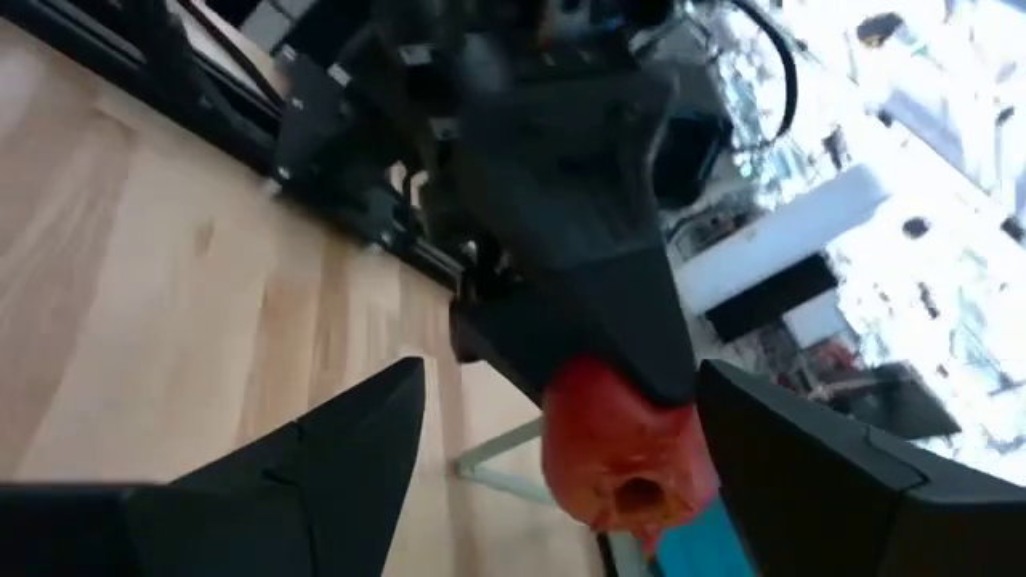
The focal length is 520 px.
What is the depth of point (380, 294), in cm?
47.9
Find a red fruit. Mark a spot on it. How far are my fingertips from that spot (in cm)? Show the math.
Where the fingertips would meet: pixel (564, 379), depth ≈ 10.9 cm
Red fruit: pixel (632, 480), depth ≈ 11.8 cm
Forward = object depth - fingertip depth = 11.8 - 10.9 = 0.9 cm
Right of the fingertips ≈ 1.6 cm
Down from the fingertips ≈ 2.4 cm
Straight-line distance = sqrt(forward^2 + right^2 + down^2) = sqrt(0.9^2 + 1.6^2 + 2.4^2) = 3.0 cm
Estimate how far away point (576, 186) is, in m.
0.118
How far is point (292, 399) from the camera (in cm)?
34.4
